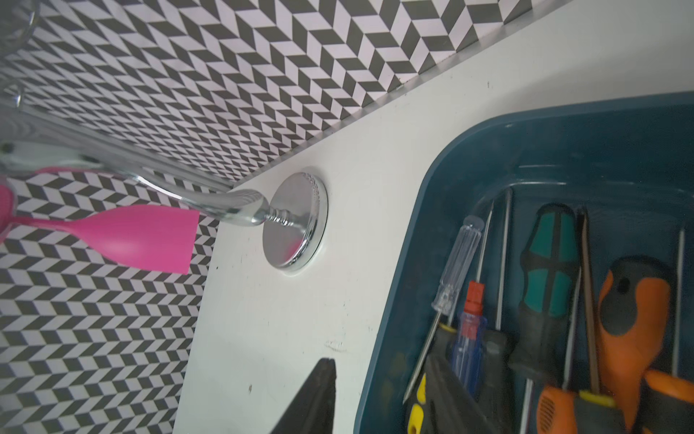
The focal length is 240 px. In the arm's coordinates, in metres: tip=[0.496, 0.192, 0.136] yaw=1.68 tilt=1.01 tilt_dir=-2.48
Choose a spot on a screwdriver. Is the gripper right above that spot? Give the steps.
Screwdriver: at (550, 252)
Spot straight below the gripper: (464, 346)
Offset right in the image ~ 0.060 m
Offset up in the image ~ 0.052 m
Image right, in the arm's axes = (cos(yaw), sin(yaw)) = (cos(1.68), sin(1.68)) = (-0.109, 0.994)
Image up, in the arm's axes = (-sin(yaw), cos(yaw)) = (-0.994, -0.109)
Move = offset right * image right + offset up * image up = 0.060 * (-0.109, 0.994) + 0.052 * (-0.994, -0.109) = (-0.058, 0.054) m
Goal = tip + move = (0.496, 0.192) + (-0.058, 0.054) = (0.438, 0.246) m
Length of the move = sqrt((-0.058)**2 + 0.054**2) = 0.079 m
Lined up (within 0.02 m)? 0.079 >= 0.02, so no
